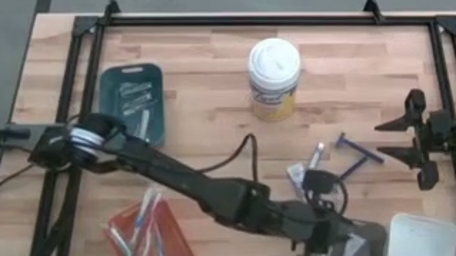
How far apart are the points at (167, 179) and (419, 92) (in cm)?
51.1
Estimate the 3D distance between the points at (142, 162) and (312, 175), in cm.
30.8
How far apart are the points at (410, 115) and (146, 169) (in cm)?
50.3
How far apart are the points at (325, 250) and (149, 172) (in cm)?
33.3
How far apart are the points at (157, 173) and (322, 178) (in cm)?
28.7
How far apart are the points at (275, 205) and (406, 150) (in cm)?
31.0
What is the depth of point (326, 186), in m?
0.795
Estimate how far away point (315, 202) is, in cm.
73.8
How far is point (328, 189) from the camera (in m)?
0.795
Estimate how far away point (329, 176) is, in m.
0.800
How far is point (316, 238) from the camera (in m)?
0.728
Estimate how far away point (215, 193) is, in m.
0.727
